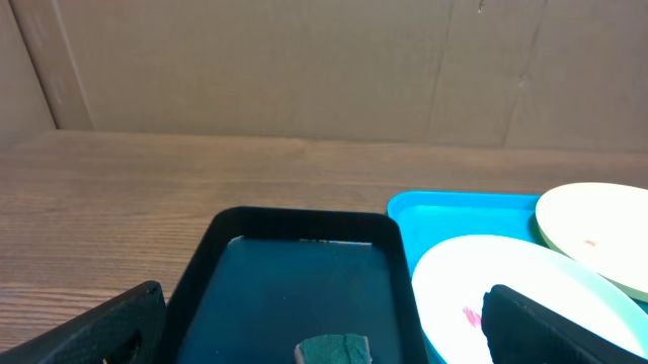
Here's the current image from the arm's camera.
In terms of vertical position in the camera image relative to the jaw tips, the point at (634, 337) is further down.
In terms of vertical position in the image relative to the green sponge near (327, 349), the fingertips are further up.
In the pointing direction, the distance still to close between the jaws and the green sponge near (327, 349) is 8.2 centimeters.
